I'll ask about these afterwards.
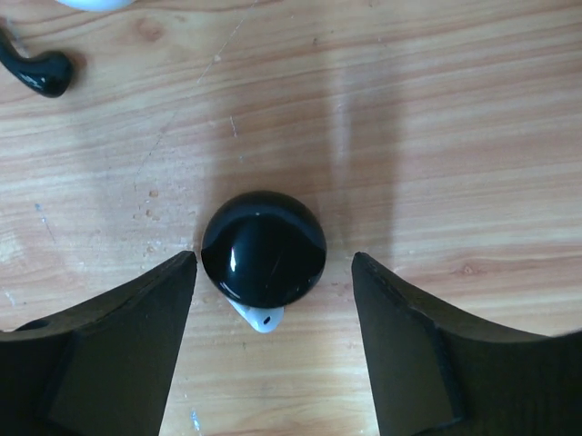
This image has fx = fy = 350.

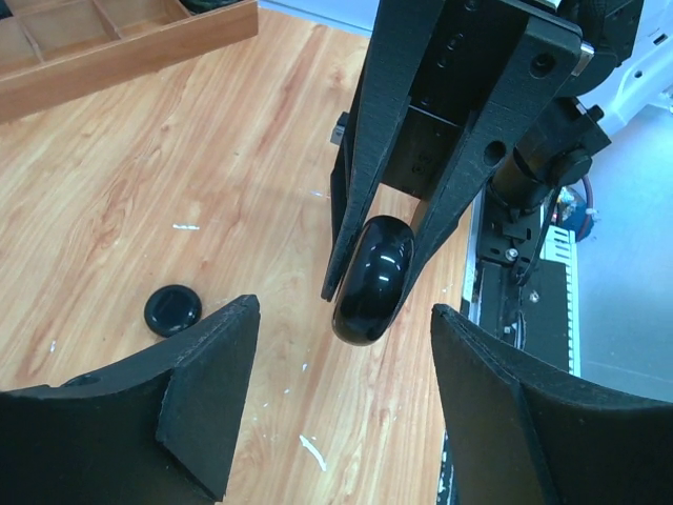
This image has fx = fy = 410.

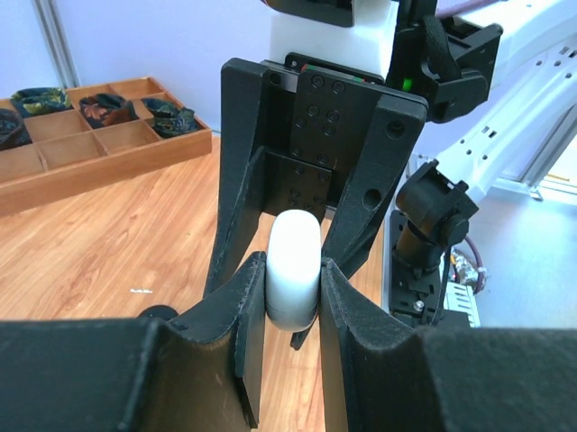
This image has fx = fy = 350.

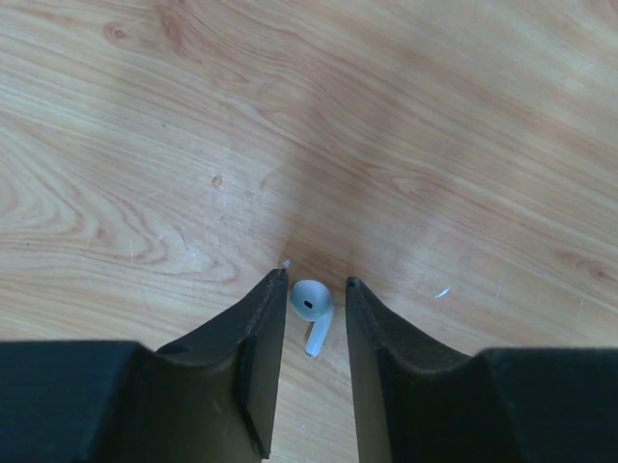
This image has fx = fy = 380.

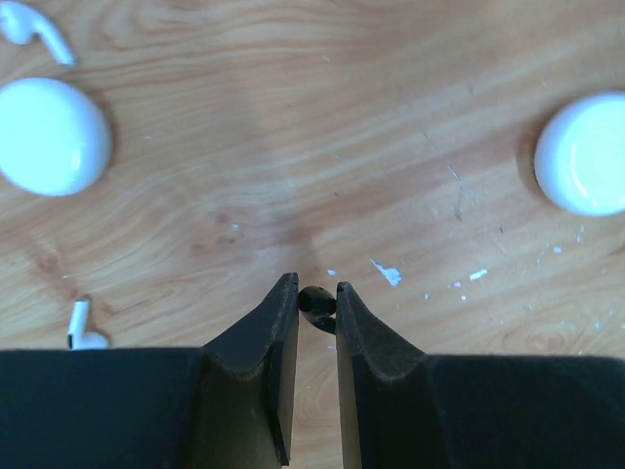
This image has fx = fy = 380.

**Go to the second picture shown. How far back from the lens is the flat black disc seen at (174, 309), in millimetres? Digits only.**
361

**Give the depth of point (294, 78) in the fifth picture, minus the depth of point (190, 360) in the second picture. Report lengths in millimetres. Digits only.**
78

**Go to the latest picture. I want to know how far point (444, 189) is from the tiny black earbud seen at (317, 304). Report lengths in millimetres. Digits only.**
79

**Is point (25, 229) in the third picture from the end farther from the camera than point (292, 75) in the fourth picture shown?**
yes

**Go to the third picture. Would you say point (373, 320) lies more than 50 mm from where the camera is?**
yes

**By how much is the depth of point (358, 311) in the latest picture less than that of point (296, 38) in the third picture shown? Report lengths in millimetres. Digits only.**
60

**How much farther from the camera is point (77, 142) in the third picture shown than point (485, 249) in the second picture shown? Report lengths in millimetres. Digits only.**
119

